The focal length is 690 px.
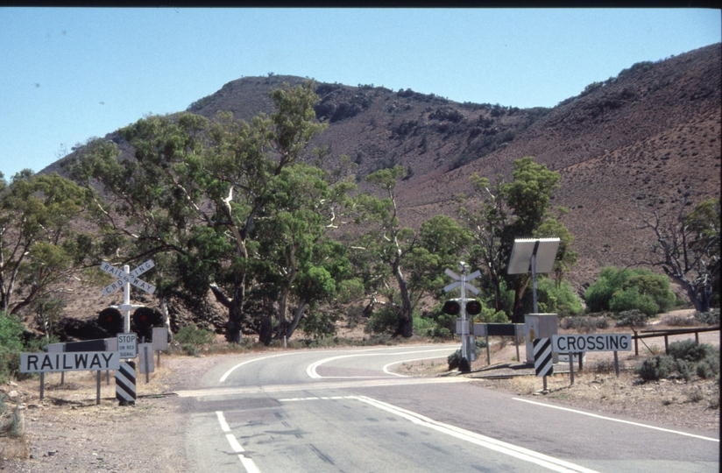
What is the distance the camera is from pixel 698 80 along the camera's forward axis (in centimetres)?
5231

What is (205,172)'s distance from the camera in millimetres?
43000

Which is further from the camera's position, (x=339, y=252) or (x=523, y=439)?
(x=339, y=252)

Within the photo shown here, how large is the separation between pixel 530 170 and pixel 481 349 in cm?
2302

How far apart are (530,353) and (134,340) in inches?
469

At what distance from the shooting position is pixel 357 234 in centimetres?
5244

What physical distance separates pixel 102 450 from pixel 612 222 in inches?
2112

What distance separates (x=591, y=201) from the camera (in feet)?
203

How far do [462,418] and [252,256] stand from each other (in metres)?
33.5

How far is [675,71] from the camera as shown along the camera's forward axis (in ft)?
240

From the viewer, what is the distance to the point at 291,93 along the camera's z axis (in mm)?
44656

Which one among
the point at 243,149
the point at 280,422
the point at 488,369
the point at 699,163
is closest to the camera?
the point at 280,422

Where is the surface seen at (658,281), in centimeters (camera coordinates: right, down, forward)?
(1985, 301, 4609)

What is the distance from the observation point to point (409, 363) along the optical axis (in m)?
28.3

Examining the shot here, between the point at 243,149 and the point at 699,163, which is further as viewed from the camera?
the point at 699,163

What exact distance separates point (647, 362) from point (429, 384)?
567 cm

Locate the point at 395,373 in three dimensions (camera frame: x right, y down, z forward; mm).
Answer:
(1215, 4814, 24250)

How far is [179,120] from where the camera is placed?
146ft

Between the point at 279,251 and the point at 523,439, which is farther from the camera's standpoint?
the point at 279,251

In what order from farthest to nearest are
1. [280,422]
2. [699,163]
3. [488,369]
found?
[699,163]
[488,369]
[280,422]

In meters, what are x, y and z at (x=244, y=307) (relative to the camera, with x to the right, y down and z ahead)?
(-7.86, 4.80, 46.44)

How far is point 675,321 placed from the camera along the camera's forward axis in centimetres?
3183

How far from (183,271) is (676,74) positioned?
5433 cm
